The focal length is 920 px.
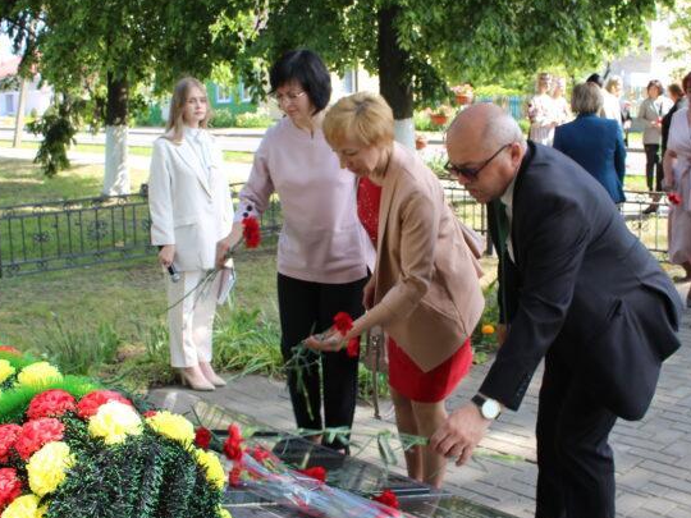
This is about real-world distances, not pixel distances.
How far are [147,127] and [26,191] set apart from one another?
1301 inches

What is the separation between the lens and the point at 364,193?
3.96 m

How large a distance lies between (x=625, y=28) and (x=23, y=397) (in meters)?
11.3

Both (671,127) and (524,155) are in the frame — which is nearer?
(524,155)

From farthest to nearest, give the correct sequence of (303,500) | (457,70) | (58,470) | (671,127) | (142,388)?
(457,70) > (671,127) > (142,388) > (303,500) > (58,470)

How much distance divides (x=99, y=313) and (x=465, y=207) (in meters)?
6.43

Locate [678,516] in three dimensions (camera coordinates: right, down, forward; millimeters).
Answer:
(1474, 1137, 4057)

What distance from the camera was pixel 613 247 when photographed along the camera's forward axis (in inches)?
114

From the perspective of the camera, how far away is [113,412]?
7.63 ft

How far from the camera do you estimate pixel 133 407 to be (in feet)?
9.27

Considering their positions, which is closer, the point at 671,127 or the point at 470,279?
the point at 470,279

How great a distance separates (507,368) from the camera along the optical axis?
272 cm

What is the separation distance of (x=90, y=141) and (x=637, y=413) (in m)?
39.1

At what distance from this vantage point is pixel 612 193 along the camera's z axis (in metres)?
7.86

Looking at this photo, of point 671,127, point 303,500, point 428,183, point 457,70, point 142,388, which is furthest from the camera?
point 457,70

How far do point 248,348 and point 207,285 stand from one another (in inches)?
32.4

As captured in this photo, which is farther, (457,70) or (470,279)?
(457,70)

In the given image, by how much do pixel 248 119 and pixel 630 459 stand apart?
44.3m

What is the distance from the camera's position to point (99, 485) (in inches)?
86.8

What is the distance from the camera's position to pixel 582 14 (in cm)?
1085

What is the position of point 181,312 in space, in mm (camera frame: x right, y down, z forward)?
(-1043, 340, 5904)

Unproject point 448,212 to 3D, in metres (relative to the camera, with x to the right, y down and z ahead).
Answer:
(0.41, -0.18, 3.65)

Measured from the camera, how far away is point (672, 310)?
3002mm
